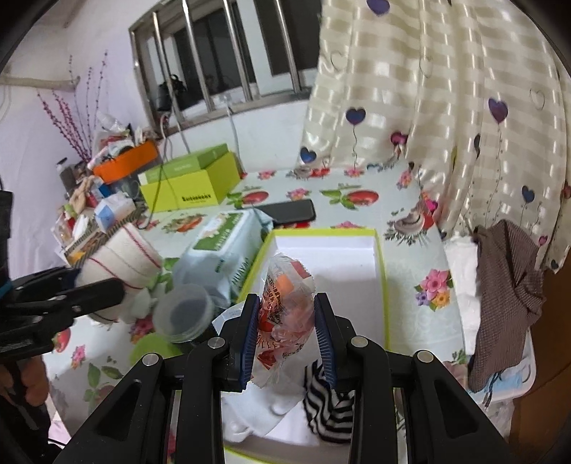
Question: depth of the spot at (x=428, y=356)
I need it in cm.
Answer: 6.1 cm.

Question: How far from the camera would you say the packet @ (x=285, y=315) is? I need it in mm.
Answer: 101 mm.

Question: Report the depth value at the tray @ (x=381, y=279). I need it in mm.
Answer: 221 mm.

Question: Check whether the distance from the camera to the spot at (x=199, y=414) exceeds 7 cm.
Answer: No.

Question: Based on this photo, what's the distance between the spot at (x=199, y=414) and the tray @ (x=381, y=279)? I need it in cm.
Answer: 22.1 cm.

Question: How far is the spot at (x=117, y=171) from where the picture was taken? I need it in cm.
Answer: 57.4 cm.

